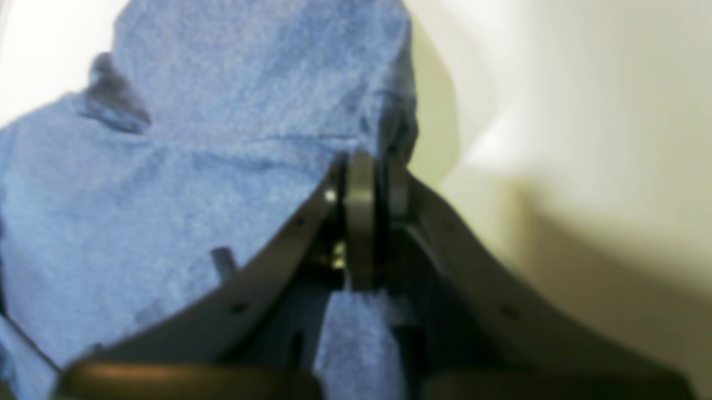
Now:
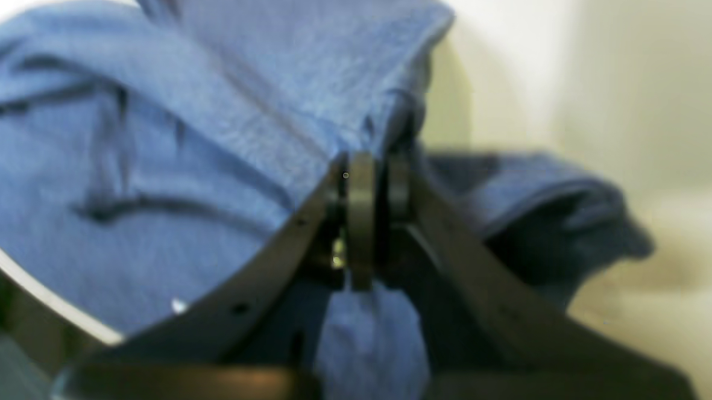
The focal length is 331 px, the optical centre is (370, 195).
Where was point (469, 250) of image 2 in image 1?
on the gripper
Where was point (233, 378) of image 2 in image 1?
on the gripper
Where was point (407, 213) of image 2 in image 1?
on the gripper
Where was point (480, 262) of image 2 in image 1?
on the gripper
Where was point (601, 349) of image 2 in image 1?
on the gripper
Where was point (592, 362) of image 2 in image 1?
on the gripper
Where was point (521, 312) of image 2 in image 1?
on the gripper
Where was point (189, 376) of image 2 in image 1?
on the gripper
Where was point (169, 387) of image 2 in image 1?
on the gripper
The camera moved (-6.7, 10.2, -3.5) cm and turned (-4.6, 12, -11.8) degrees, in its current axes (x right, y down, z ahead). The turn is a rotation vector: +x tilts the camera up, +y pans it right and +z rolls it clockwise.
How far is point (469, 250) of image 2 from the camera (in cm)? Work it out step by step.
Same point in image 1: it moves with the camera, so can't triangulate
Estimated depth ≈ 7.2 cm
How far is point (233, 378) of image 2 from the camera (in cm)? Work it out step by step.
Same point in image 1: it moves with the camera, so can't triangulate
Estimated depth ≈ 3.8 cm
